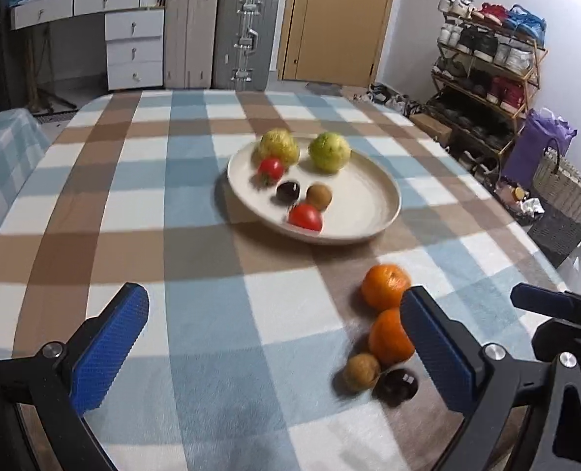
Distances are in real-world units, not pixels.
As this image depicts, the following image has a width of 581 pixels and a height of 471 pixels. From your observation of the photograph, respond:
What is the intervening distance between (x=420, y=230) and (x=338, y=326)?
17.5 cm

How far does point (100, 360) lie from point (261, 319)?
160mm

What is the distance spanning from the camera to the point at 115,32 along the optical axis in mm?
1182

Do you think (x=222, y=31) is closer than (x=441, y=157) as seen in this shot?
No

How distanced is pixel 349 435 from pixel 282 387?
0.191 feet

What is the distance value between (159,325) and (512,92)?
174.4cm

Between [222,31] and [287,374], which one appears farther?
[222,31]

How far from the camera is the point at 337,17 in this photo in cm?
196.3

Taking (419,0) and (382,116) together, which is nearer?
(382,116)

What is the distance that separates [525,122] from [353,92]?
1.521 metres

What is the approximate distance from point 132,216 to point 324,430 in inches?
10.11

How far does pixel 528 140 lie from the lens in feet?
3.530

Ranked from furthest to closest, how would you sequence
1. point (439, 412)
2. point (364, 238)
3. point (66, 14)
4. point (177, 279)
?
point (66, 14)
point (364, 238)
point (177, 279)
point (439, 412)

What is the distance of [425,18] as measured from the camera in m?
1.765

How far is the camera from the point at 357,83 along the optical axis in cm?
247.3

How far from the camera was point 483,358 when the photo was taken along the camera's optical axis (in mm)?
68

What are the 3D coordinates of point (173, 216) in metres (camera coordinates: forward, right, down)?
(0.288, -0.117, -0.018)

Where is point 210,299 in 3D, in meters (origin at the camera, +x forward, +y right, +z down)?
(0.230, -0.062, 0.051)

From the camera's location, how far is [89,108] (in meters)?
0.444

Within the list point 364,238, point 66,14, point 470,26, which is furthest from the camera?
point 470,26

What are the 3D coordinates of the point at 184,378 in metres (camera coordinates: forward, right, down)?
(0.178, -0.069, 0.098)

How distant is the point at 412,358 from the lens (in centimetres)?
21.7

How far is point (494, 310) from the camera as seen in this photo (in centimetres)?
26.1
